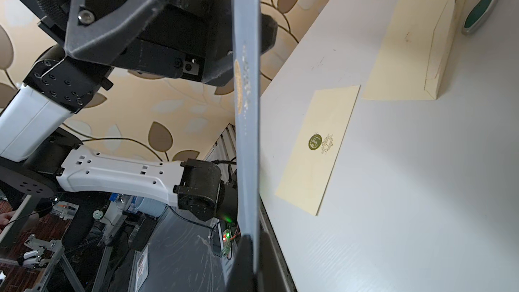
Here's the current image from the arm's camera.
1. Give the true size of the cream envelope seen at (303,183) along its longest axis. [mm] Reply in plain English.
Around 216 millimetres, longest side.
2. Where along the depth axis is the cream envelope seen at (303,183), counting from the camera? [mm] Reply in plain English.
It's about 417 millimetres away.
